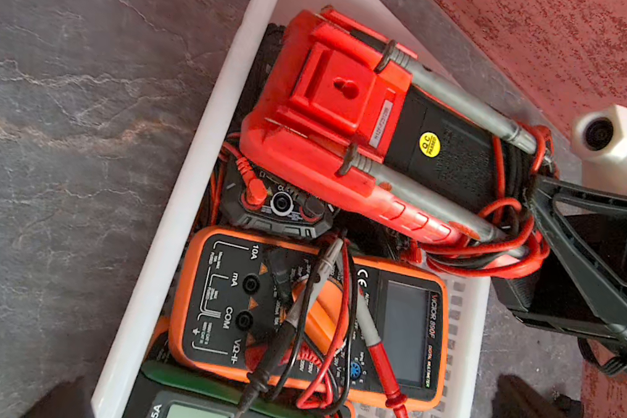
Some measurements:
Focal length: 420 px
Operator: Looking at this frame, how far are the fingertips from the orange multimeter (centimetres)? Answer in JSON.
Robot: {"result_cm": 14.6}
